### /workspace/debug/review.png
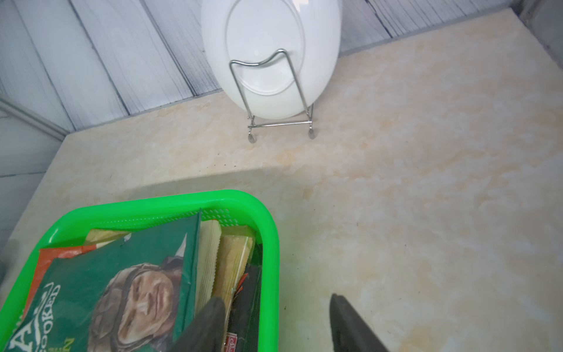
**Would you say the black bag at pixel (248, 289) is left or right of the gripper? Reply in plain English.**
In this image, the black bag at pixel (248, 289) sits on the gripper's left.

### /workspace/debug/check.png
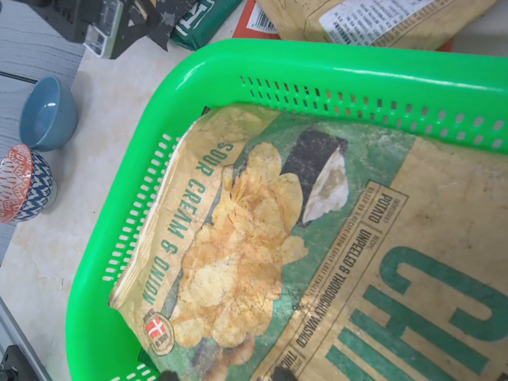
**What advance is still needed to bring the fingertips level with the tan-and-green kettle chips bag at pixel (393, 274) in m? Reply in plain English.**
The approach-axis offset between the TCP and the tan-and-green kettle chips bag at pixel (393, 274) is 0.052 m.

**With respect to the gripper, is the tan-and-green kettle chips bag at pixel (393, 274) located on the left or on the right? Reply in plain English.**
To line up with the tan-and-green kettle chips bag at pixel (393, 274), the gripper must shift right.

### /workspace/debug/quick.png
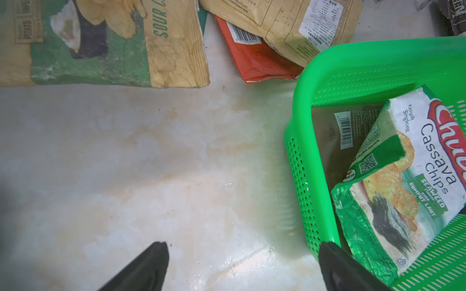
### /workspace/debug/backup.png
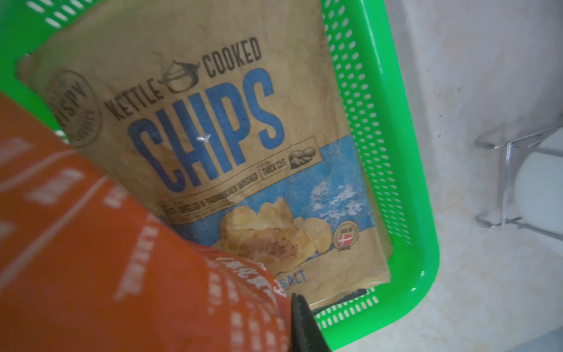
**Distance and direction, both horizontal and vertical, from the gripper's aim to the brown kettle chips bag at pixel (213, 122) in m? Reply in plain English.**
To aim the arm at the brown kettle chips bag at pixel (213, 122), jog it 0.048 m left and 0.064 m up.

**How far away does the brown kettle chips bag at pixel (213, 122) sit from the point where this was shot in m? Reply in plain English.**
Looking through the camera, the brown kettle chips bag at pixel (213, 122) is about 0.142 m away.

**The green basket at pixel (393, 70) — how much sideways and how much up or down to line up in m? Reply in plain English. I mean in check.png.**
In the wrist camera view, aligning the jaws with the green basket at pixel (393, 70) takes a move of 0.079 m right and 0.087 m up.

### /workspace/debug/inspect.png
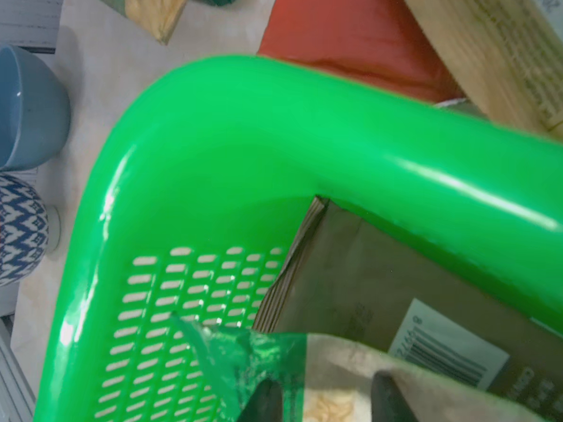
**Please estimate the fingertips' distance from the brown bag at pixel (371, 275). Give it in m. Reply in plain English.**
Distance from the claw tips to the brown bag at pixel (371, 275) is estimated at 0.034 m.

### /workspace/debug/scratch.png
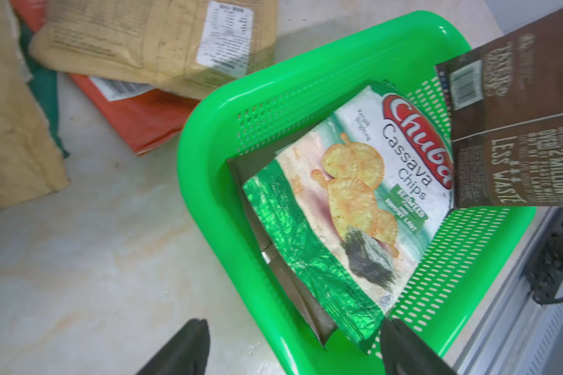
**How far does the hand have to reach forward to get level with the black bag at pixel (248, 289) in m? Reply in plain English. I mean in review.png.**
Projected onto the approach axis, the distance from the fingertips to the black bag at pixel (248, 289) comes to 0.074 m.

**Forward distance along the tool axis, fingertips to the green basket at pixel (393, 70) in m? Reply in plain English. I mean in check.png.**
The gripper's remaining advance to be level with the green basket at pixel (393, 70) is 0.088 m.

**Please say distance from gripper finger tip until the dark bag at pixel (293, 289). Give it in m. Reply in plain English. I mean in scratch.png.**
From the fingertips, the distance to the dark bag at pixel (293, 289) comes to 0.133 m.

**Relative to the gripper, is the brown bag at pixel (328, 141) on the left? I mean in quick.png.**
no

